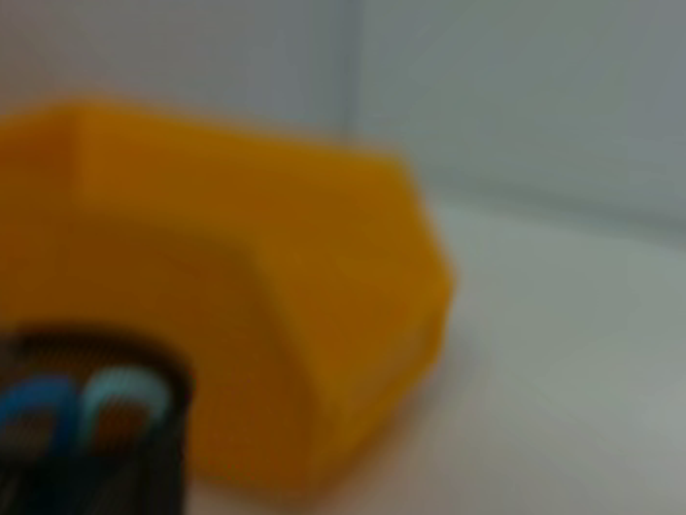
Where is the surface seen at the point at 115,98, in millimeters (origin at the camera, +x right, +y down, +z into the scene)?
(-128, -90, 666)

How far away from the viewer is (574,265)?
89.7 centimetres

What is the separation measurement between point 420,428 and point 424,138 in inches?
12.04

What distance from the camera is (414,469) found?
57.8cm

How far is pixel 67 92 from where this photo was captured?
62.7cm

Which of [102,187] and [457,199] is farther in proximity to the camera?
[457,199]

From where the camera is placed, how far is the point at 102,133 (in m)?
0.62

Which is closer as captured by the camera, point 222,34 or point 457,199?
point 222,34

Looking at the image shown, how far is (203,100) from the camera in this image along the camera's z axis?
754mm

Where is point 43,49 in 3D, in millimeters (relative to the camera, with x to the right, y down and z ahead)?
(-152, -106, 603)

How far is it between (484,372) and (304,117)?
0.28 metres

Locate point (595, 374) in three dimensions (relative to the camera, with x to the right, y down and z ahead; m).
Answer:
(0.152, 0.070, 0.712)

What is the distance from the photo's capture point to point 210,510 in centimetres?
52.5

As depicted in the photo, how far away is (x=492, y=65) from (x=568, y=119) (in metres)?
0.07

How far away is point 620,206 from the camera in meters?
0.83

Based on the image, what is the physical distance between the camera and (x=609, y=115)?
812 millimetres

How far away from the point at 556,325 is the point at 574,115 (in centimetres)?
14.9

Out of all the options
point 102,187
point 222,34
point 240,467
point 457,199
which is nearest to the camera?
point 240,467

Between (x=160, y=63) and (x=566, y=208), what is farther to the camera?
(x=566, y=208)

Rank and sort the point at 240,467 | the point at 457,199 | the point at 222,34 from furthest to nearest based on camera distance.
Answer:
the point at 457,199
the point at 222,34
the point at 240,467

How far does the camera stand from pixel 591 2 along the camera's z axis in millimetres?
797

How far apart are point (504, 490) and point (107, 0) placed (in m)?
0.33

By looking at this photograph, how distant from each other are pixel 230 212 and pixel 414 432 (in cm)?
14.9
